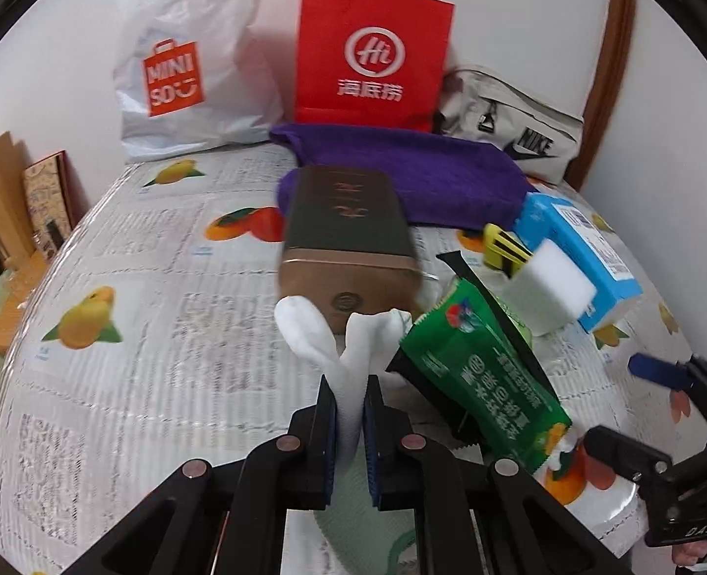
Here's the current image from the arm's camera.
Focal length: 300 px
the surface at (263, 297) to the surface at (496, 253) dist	19.5 centimeters
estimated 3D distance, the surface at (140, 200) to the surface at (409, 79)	41.2 centimeters
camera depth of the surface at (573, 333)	22.9 centimeters
